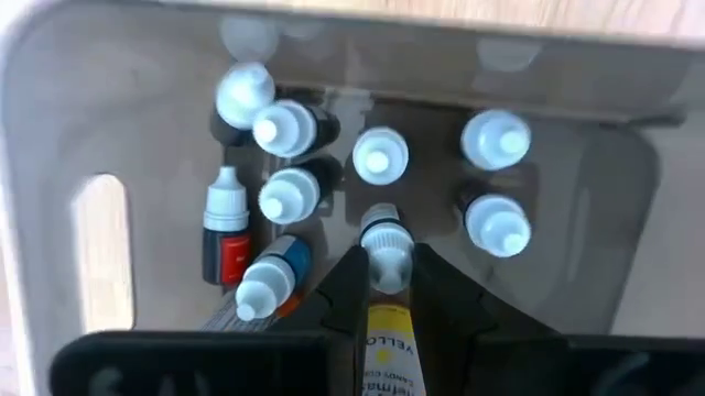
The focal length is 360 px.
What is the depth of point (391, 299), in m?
0.15
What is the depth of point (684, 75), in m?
0.13
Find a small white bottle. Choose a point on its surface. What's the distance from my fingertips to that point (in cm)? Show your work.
Where the fingertips would meet: at (388, 264), depth ≈ 11.0 cm
Small white bottle: at (496, 138), depth ≈ 10.0 cm
Ahead = object depth - fingertip depth = 10.0 - 11.0 = -1.0 cm
Right of the fingertips ≈ 2.9 cm
Down from the fingertips ≈ -3.7 cm
Distance = √(ahead² + right² + down²) = √((-1.0)² + 2.9² + (-3.7)²) = 4.8 cm
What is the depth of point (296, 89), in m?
0.15
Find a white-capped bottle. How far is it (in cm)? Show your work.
Position in the image: (246, 89)
Opposite edges: (223, 76), (261, 108)
Span in pixels = √((261 - 223)² + (108 - 76)²) = 50 px
True span ≈ 1.5 cm
Depth = focal length × true span / span in pixels = 360 × 1.5 / 50 = 10.8 cm
